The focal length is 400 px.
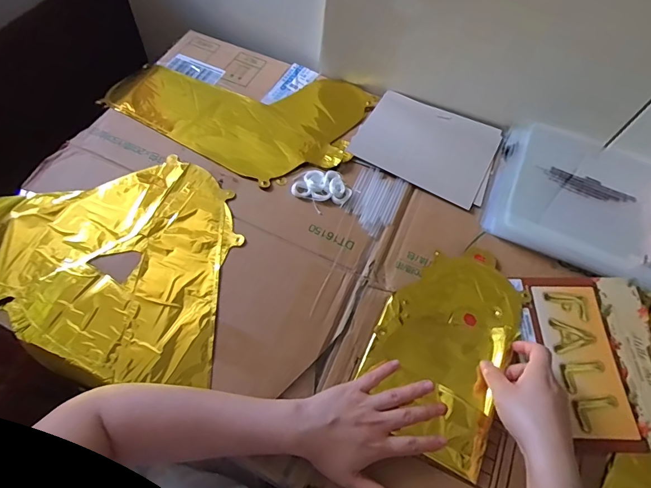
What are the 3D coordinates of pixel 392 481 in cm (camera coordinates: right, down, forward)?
(6.7, 24.0, 41.4)

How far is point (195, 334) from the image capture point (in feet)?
1.526

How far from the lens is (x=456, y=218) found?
0.573 meters

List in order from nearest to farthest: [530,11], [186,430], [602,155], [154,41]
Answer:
[186,430] < [530,11] < [602,155] < [154,41]

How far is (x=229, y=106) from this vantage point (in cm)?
63.8

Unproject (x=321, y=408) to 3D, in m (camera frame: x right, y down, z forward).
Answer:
(-0.005, 0.168, 0.412)

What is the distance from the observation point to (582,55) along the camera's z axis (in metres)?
0.585

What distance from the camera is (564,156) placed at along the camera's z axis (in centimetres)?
62.5

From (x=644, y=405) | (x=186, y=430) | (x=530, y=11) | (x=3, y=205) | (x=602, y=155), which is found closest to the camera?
(x=186, y=430)

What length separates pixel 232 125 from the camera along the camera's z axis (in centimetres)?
61.9

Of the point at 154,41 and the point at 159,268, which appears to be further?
the point at 154,41

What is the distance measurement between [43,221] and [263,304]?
324mm

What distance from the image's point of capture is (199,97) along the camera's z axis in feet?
2.151

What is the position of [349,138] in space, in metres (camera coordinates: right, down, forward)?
(0.036, -0.162, 0.623)

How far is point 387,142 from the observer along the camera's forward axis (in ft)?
2.085

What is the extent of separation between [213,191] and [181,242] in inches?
3.43

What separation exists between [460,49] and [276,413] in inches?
22.81

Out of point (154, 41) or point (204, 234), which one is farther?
point (154, 41)

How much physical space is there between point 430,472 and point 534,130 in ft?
1.674

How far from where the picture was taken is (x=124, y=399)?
1.222 feet

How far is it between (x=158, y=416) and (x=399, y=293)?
0.304 metres

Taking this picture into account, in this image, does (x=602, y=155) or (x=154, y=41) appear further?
(x=154, y=41)

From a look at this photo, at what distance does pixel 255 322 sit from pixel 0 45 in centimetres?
78.7
